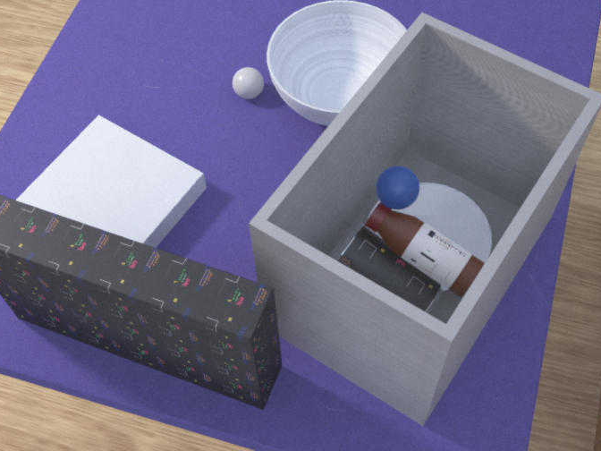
Question: What's the camera's distance to the ball at <397, 187>?
Answer: 821 mm

Question: Along the viewing direction, how far away is the bowl at <329, 55>?
Answer: 1098 mm

Question: Is point <575, 219> more remote from the camera than the box at <117, 184>? (Y/N)
Answer: Y

Question: From where this photo was taken, how far away is point <410, 154>?
Answer: 1028 mm

Question: How far is point <70, 151> from me, looking through this camera?
Answer: 1006 mm

Question: How far off is point <276, 353> from whoever took this picture?
Answer: 844 mm

